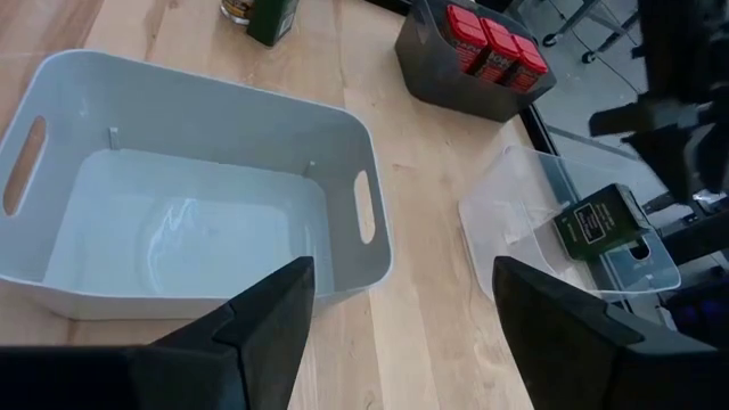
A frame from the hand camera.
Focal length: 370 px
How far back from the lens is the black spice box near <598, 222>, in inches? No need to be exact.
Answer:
16
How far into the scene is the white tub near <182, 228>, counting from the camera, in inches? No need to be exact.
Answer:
10
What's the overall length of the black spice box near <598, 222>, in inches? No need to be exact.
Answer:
3
